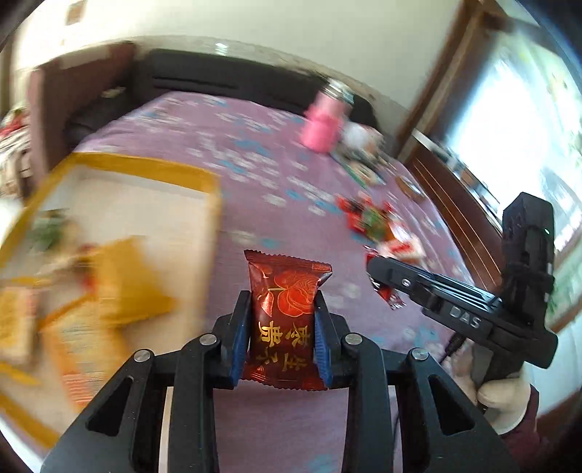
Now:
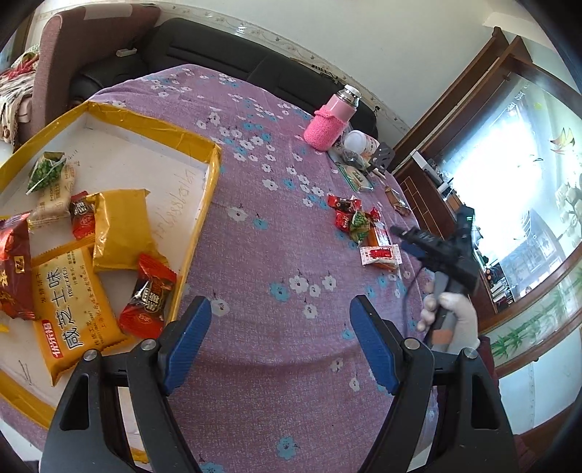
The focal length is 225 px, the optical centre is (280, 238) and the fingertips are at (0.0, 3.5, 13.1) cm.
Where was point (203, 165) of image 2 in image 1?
[202, 195]
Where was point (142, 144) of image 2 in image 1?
[138, 184]
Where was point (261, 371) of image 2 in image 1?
[287, 395]
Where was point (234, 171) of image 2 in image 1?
[234, 194]
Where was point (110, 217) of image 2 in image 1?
[114, 270]
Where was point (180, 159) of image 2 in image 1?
[178, 192]
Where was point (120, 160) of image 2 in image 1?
[119, 205]
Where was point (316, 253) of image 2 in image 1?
[333, 262]
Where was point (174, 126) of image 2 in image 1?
[166, 161]
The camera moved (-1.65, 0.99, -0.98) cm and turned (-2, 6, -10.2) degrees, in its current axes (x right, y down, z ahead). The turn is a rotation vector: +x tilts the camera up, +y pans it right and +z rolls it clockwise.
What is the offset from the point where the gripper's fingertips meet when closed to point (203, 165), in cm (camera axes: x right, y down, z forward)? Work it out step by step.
In image 1: (202, 195)
Lens distortion: too large to triangulate
Depth by eye ≈ 26.8 cm
Right of the camera ≈ -9.9 cm
Down from the camera ≈ -9.5 cm
Offset = (right, down, depth) - fingertips = (-9.9, -9.5, 26.8) - (0.0, 3.5, 13.1) = (-9.9, -13.0, 13.7) cm
Is that point where the fingertips would close? no
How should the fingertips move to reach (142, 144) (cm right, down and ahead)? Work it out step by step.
In image 1: (138, 184)
Lens distortion: too large to triangulate
Depth by eye ≈ 23.5 cm
Right of the camera ≈ -18.0 cm
Down from the camera ≈ -12.4 cm
Offset = (right, down, depth) - fingertips = (-18.0, -12.4, 23.5) - (0.0, 3.5, 13.1) = (-18.0, -15.9, 10.4) cm
Is that point where the fingertips would close? no
